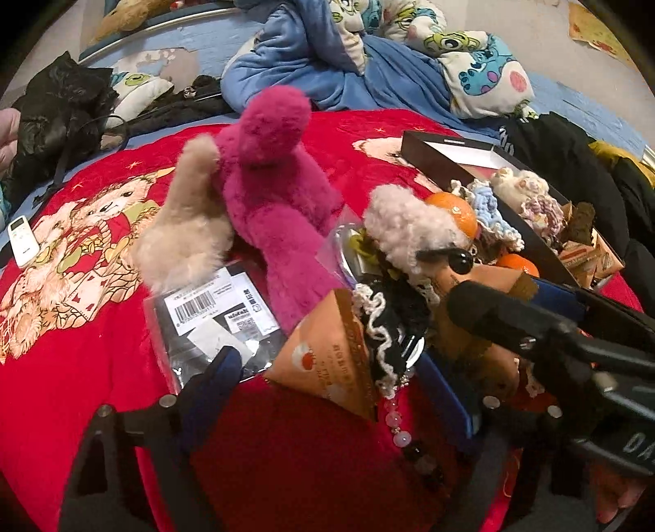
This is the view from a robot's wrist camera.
distance camera to the surface at (391,447): 9.0 centimetres
camera range to the surface at (362,156): 31.4 centimetres
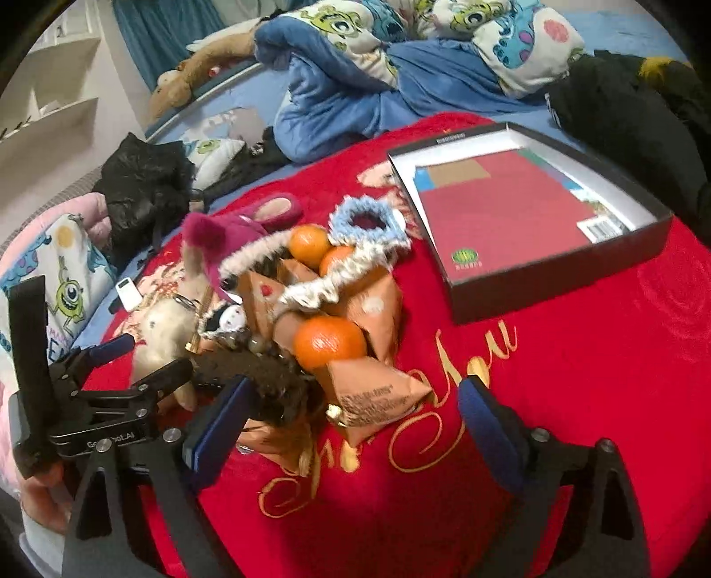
distance camera to the surface at (378,101): 63.3 centimetres
camera range to the surface at (145,158): 82.8 centimetres
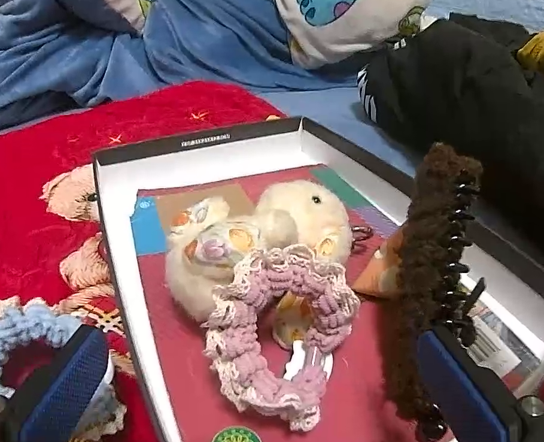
distance camera to the surface at (317,305): 14.2 centimetres
camera range to the surface at (534,282): 17.6 centimetres
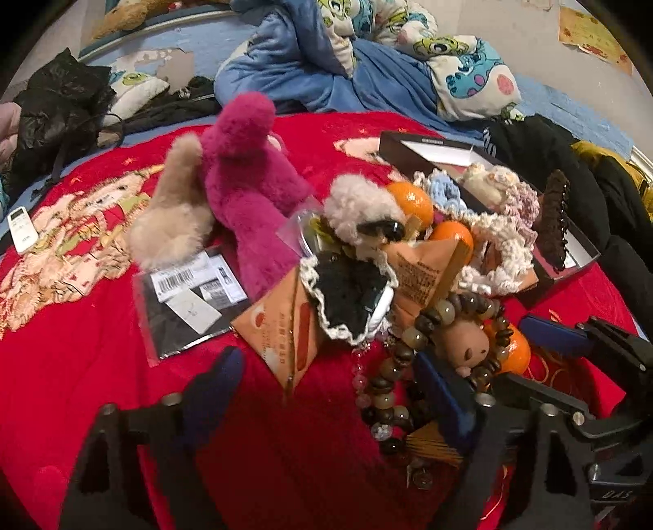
distance camera to the surface at (249,338): 11.5 centimetres
camera range to the surface at (230,257): 16.5 centimetres
